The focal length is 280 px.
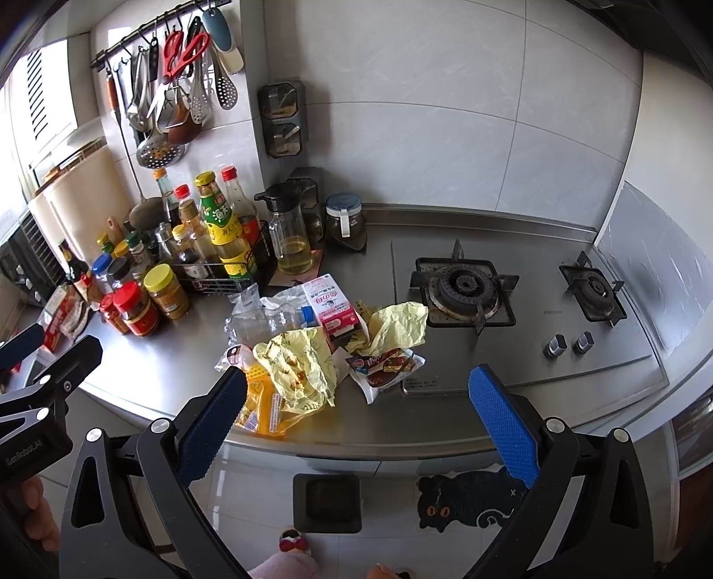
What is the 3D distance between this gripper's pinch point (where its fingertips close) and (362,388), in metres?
0.298

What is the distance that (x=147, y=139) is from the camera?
37.4cm

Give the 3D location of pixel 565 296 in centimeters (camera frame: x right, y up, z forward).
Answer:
(51.8, -0.9, 53.2)

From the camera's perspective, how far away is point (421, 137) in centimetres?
57.7

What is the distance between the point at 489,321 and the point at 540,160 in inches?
19.67

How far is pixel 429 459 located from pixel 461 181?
25.84 inches

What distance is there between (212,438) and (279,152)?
1.958 ft

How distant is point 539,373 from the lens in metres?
0.409

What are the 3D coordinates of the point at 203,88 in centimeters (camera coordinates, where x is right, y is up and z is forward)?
(-30.0, 40.5, 36.6)

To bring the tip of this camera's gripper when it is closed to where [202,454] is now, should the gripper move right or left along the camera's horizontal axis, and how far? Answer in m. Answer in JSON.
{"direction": "left", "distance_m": 0.052}

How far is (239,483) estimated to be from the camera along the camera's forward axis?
0.921 metres

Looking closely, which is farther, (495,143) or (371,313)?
(495,143)

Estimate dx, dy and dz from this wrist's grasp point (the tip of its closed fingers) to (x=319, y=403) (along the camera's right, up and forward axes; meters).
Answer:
(-0.047, -0.104, 0.200)

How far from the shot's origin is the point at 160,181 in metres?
0.447

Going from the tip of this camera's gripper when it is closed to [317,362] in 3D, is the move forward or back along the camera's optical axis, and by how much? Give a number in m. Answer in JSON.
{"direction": "forward", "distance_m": 0.219}

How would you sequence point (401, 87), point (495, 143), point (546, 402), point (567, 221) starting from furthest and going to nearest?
point (567, 221)
point (495, 143)
point (401, 87)
point (546, 402)

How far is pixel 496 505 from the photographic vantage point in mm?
808

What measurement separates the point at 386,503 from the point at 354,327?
3.032ft

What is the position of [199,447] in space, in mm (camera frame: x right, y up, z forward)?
(-51, -50, 68)

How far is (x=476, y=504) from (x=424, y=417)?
936mm

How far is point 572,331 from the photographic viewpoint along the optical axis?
0.465 m

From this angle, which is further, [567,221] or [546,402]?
[567,221]

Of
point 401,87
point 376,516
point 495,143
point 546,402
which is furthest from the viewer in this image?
point 376,516

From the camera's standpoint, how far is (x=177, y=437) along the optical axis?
63 millimetres

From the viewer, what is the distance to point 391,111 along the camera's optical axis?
534 mm

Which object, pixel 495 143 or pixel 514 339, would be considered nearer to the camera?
pixel 514 339

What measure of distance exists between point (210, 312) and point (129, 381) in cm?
25.3
